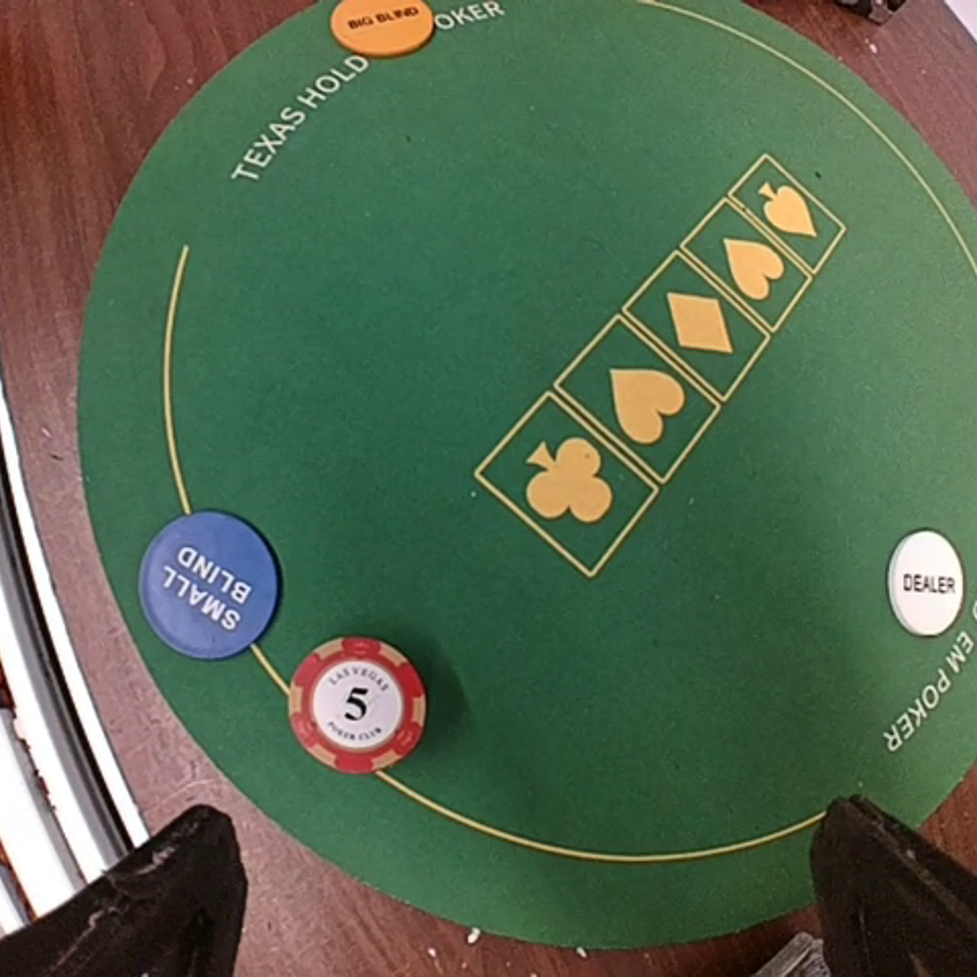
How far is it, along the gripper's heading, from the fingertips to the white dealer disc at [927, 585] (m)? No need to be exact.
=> 0.17
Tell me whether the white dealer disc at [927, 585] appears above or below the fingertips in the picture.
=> above
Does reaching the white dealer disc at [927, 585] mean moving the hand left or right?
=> right
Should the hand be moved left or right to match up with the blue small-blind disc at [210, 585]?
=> left
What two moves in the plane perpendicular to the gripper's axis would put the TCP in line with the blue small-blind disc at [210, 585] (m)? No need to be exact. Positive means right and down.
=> [-0.10, 0.03]
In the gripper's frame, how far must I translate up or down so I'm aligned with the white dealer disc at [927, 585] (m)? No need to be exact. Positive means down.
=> 0.06
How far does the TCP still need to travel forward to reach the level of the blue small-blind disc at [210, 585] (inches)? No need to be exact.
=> 5
